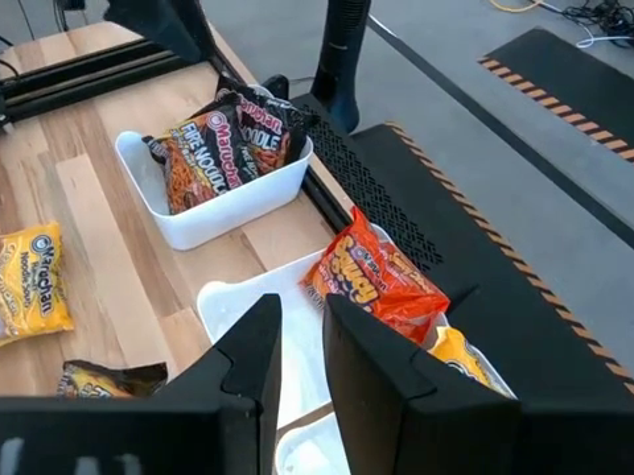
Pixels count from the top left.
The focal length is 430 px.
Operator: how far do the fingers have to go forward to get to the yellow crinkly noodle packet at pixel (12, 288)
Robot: 294 mm.
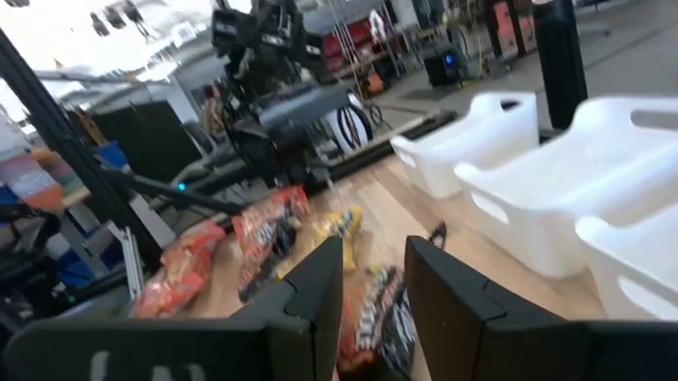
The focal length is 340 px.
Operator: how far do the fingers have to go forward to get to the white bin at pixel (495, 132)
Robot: 384 mm.
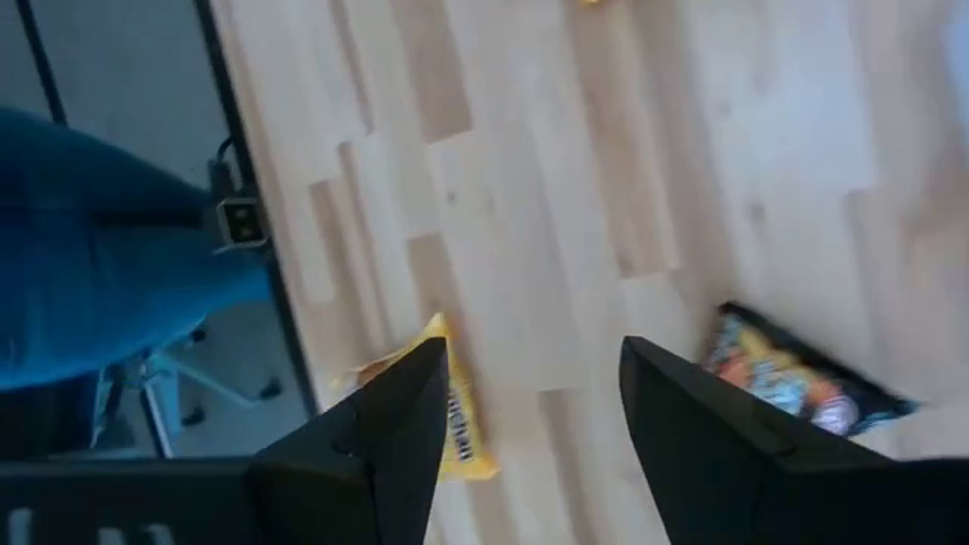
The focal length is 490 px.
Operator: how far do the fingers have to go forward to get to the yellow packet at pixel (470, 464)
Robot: 228 mm.
